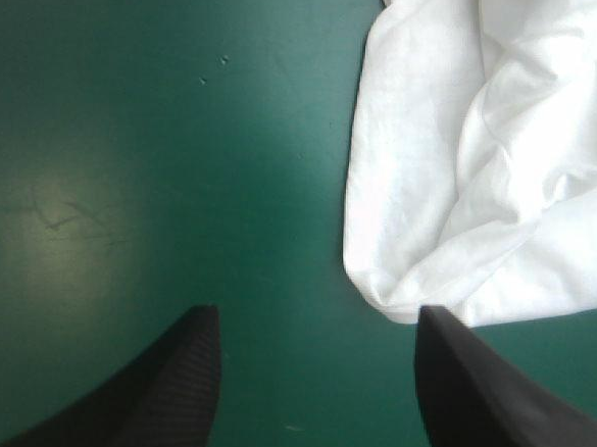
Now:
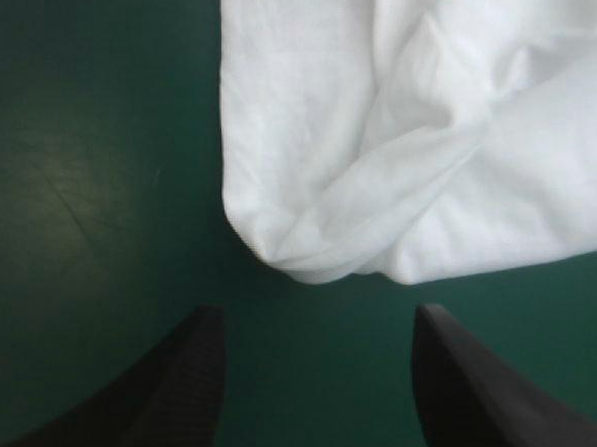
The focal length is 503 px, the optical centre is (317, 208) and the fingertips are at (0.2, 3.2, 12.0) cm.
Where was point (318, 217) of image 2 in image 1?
[419, 276]
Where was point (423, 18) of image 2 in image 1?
[498, 149]
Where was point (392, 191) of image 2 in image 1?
[472, 262]
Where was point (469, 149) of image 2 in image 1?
[525, 237]
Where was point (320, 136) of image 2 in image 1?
[414, 219]
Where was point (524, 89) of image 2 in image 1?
[562, 200]
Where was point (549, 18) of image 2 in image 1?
[581, 157]
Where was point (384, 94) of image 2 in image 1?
[467, 196]
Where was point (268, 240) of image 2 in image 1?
[381, 291]
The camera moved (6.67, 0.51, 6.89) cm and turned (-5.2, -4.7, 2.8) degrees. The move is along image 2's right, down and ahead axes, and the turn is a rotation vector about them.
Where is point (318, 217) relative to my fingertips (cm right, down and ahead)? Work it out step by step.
Match in image 1: (419, 276)
Lens distortion: small
Corrected for the turn = (419, 276) rotated by (5.2, 4.7, -2.8) degrees = (464, 225)
Disparity in x = 464 − 318 = 146 px
Pixels from centre = 464 − 317 = 147 px
Depth = (focal length × move right − pixels from centre × move ahead) ÷ disparity = (503 × 6.67 − 147 × 6.89) ÷ 146 = (3355.01 − 1012.83) ÷ 146 = 2342.18 ÷ 146 = 16.0 cm
Right of the camera = (x − centre x) × depth ÷ focal length = (318 − 317) × 16.0 ÷ 503 = 0.0 cm
Down from the camera = (y − centre y) × depth ÷ focal length = (217 − 208) × 16.0 ÷ 503 = 0.3 cm
From the fingertips = (right, down, depth) − fingertips = (0.0, 0.3, 16.0) − (0.2, 3.2, 12.0) = (-0.2, -2.9, 4.0) cm
If I closed now, would that point be between the fingertips? no
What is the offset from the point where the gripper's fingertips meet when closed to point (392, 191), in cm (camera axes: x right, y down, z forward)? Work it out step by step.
Match in image 1: (472, 262)
Lens distortion: small
Corrected for the turn = (472, 262) rotated by (5.2, 4.7, -2.8) degrees = (519, 208)
Disparity in x = 519 − 392 = 127 px
Pixels from centre = 519 − 317 = 202 px
Depth = (focal length × move right − pixels from centre × move ahead) ÷ disparity = (503 × 6.67 − 202 × 6.89) ÷ 127 = (3355.01 − 1391.78) ÷ 127 = 1963.23 ÷ 127 = 15.5 cm
Right of the camera = (x − centre x) × depth ÷ focal length = (392 − 317) × 15.5 ÷ 503 = 2.3 cm
Down from the camera = (y − centre y) × depth ÷ focal length = (191 − 208) × 15.5 ÷ 503 = -0.5 cm
From the fingertips = (right, down, depth) − fingertips = (2.3, -0.5, 15.5) − (0.2, 3.2, 12.0) = (2.1, -3.7, 3.5) cm
If I closed now, would that point be between the fingertips? no
